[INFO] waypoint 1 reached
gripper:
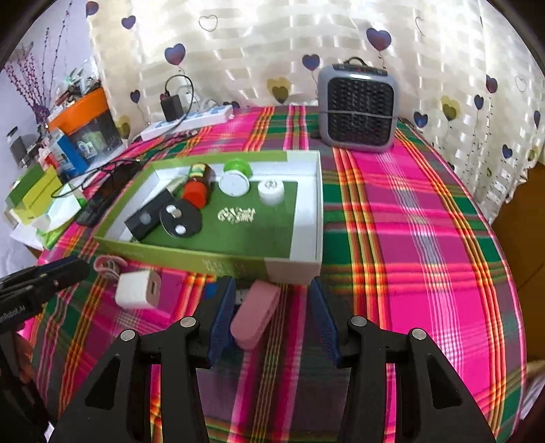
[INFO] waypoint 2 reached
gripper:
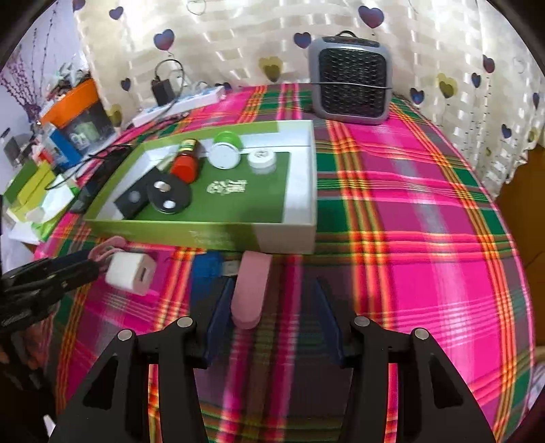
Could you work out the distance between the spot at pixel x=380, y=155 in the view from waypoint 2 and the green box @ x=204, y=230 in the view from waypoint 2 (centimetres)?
20.7
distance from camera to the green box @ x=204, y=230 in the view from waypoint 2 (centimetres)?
14.0
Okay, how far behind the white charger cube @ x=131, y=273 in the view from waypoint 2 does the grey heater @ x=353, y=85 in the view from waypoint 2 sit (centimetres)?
7.8
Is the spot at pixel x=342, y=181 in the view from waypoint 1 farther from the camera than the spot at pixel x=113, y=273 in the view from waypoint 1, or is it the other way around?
spot at pixel x=342, y=181 in the view from waypoint 1
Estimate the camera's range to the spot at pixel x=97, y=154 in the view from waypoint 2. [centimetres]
38.2
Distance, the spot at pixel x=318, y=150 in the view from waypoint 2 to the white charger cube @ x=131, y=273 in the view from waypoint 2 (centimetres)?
22.4
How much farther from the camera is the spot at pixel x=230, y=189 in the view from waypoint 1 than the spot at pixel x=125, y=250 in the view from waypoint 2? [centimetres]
5.5
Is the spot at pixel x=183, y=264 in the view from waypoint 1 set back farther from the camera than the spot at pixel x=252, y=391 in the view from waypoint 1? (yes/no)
Yes.
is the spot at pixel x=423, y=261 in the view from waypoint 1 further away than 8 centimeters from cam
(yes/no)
Yes.
